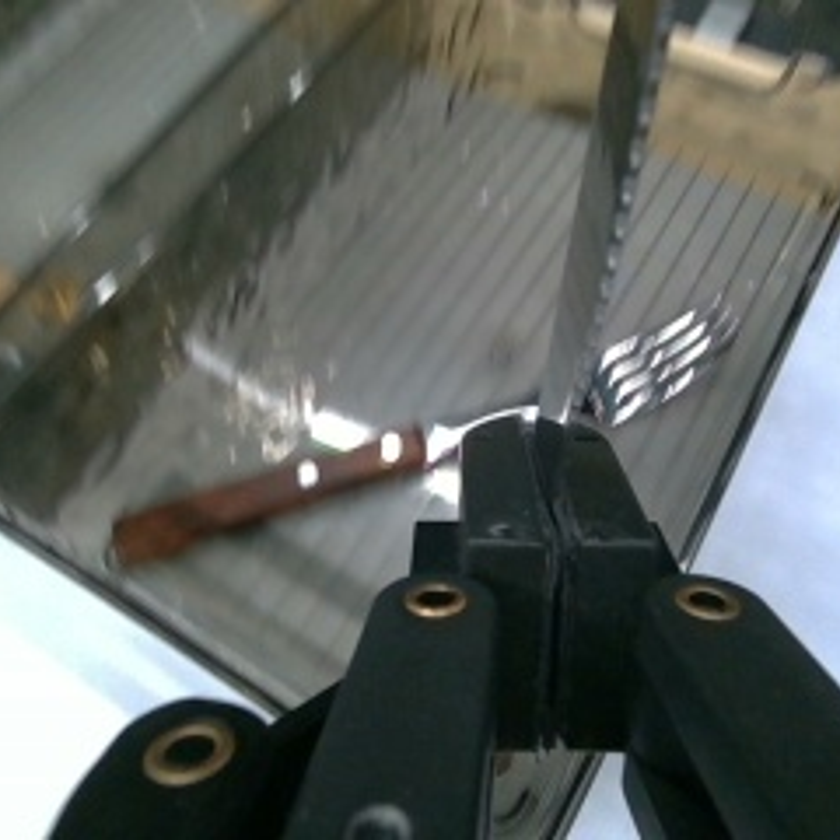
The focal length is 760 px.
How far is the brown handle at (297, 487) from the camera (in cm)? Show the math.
True size ≈ 10.0 cm
Edges: (112, 547), (426, 447)
Apparent size = √((426 − 112)² + (547 − 447)²) = 330 px
Distance from the camera = focal length × true size / apparent size = 760 × 10.0 / 330 = 23.0 cm
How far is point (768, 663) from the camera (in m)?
0.064
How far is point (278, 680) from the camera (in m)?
0.221
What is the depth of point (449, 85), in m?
0.315
